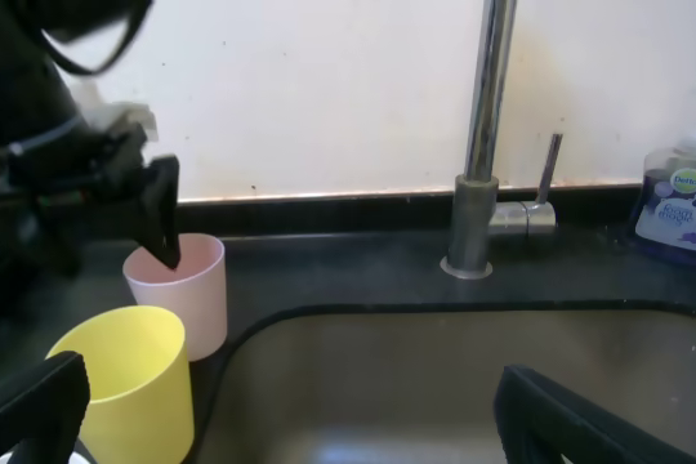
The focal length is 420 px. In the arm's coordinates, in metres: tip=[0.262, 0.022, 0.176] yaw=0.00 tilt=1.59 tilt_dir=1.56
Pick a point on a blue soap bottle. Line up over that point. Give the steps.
Blue soap bottle: pixel (678, 193)
Going straight down, the gripper lands: below the image
Offset right in the image ≈ 0.333 m
Offset up in the image ≈ 0.283 m
Image right, in the arm's axes = (cos(yaw), sin(yaw)) = (cos(0.00), sin(0.00)) = (1.000, 0.000)
Image up, in the arm's axes = (-sin(yaw), cos(yaw)) = (0.000, 1.000)
Move = offset right · image right + offset up · image up = 0.333 · (1.000, 0.000) + 0.283 · (0.000, 1.000) = (0.333, 0.283) m
New position = tip + move = (0.262, 0.022) + (0.333, 0.283) = (0.595, 0.305) m
Length of the move = √(0.333² + 0.283²) = 0.437 m
Lined up to begin with (within 0.02 m)? 0.437 ≥ 0.02, so no
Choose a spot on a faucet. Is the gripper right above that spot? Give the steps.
Faucet: pixel (485, 129)
Going straight down, the gripper lands: below the image
Offset right in the image ≈ 0.149 m
Offset up in the image ≈ 0.270 m
Image right, in the arm's axes = (cos(yaw), sin(yaw)) = (cos(0.00), sin(0.00)) = (1.000, 0.000)
Image up, in the arm's axes = (-sin(yaw), cos(yaw)) = (0.000, 1.000)
Move = offset right · image right + offset up · image up = 0.149 · (1.000, 0.000) + 0.270 · (0.000, 1.000) = (0.149, 0.270) m
New position = tip + move = (0.262, 0.022) + (0.149, 0.270) = (0.411, 0.292) m
Length of the move = √(0.149² + 0.270²) = 0.308 m
Lined up (within 0.02 m)? 0.308 ≥ 0.02, so no
